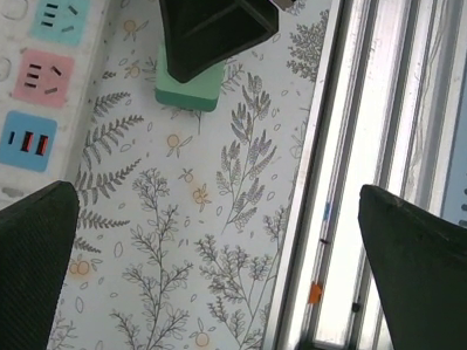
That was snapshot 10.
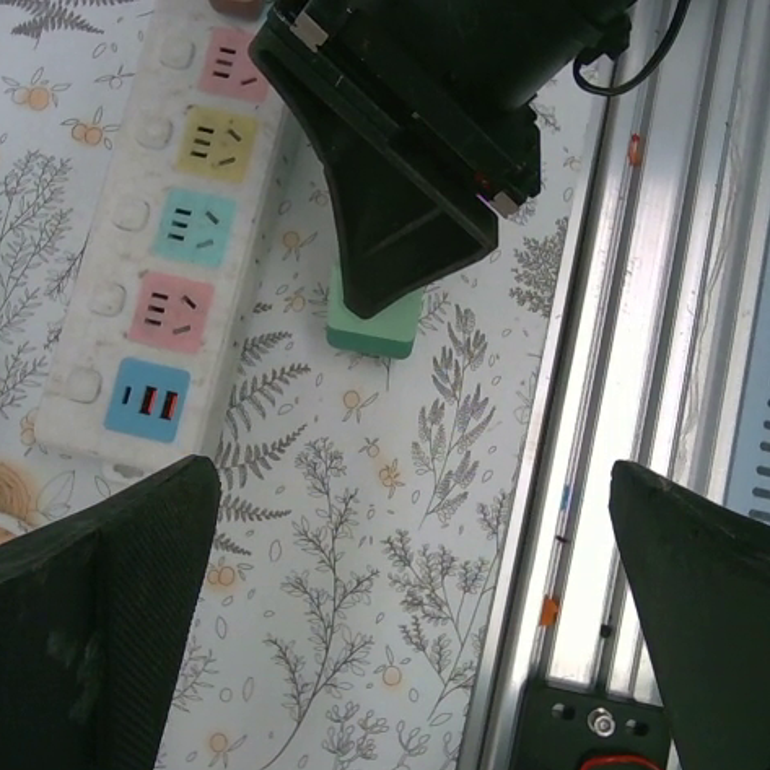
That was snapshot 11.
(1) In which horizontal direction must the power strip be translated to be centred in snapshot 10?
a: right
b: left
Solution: a: right
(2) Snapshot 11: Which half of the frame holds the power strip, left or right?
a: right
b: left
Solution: b: left
